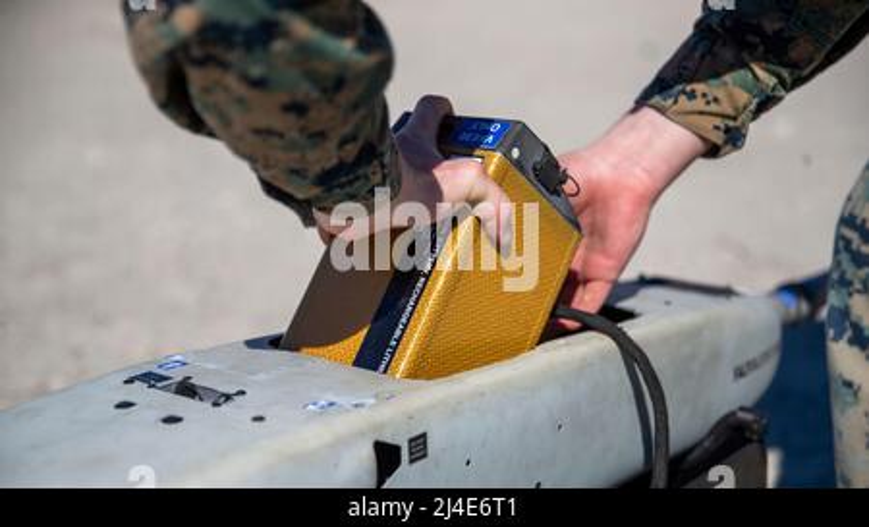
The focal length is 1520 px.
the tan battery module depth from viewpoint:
1055 mm
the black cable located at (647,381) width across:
10 mm
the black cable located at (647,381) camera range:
1113 mm
